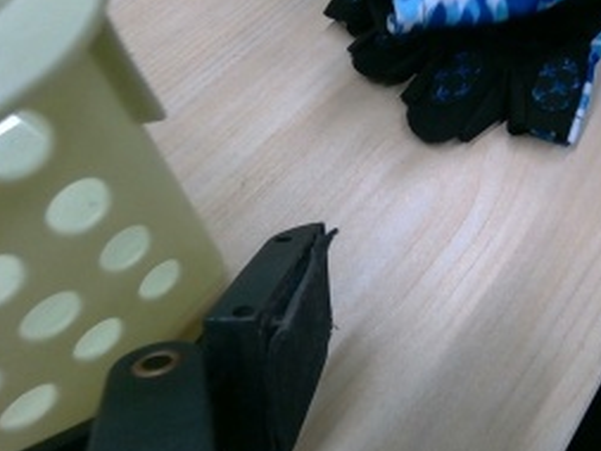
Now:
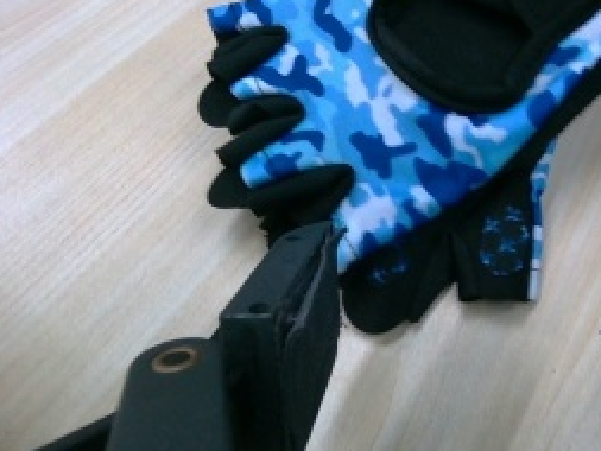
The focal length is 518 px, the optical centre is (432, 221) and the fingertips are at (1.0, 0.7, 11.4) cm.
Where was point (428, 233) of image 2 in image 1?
[489, 72]
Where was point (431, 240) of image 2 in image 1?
[492, 77]
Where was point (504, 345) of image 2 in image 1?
[541, 177]
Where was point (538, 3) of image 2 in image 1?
out of view
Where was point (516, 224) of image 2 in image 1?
[570, 74]
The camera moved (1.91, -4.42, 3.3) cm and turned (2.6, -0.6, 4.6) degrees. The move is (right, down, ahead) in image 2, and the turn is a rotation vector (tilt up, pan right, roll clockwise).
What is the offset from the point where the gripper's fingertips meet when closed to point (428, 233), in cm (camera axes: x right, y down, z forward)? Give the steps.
Match in image 1: (489, 72)
Lens distortion: small
Without the rotation = (489, 72) rotated by (-2.6, 0.6, -4.6) degrees = (483, 93)
Disparity in y = 93 - 233 = -140 px
Pixels from centre = 93 - 221 = -128 px
Depth = (focal length · move down - pixels from centre · move ahead) / disparity = (518 · (-4.42) - (-128) · 3.3) / (-140) = (-2289.56 - (-422.4)) / (-140) = -1867.16 / (-140) = 13.3 cm
Right of the camera = (x - centre x) · depth / focal length = (428 - 432) · 13.3 / 518 = -0.1 cm
Down from the camera = (y - centre y) · depth / focal length = (233 - 221) · 13.3 / 518 = 0.3 cm
From the fingertips = (right, down, depth) - fingertips = (-0.1, 0.3, 13.3) - (1.0, 0.7, 11.4) = (-1.1, -0.4, 1.9) cm
Between the fingers? no
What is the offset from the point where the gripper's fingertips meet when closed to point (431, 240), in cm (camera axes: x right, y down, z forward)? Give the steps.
Match in image 1: (492, 77)
Lens distortion: small
Without the rotation = (492, 77) rotated by (-2.6, 0.6, -4.6) degrees = (486, 97)
Disparity in y = 97 - 240 = -143 px
Pixels from centre = 97 - 221 = -124 px
Depth = (focal length · move down - pixels from centre · move ahead) / disparity = (518 · (-4.42) - (-124) · 3.3) / (-143) = (-2289.56 - (-409.2)) / (-143) = -1880.36 / (-143) = 13.1 cm
Right of the camera = (x - centre x) · depth / focal length = (431 - 432) · 13.1 / 518 = 0.0 cm
Down from the camera = (y - centre y) · depth / focal length = (240 - 221) · 13.1 / 518 = 0.5 cm
From the fingertips = (right, down, depth) - fingertips = (0.0, 0.5, 13.1) - (1.0, 0.7, 11.4) = (-1.0, -0.2, 1.7) cm
Between the fingers? no
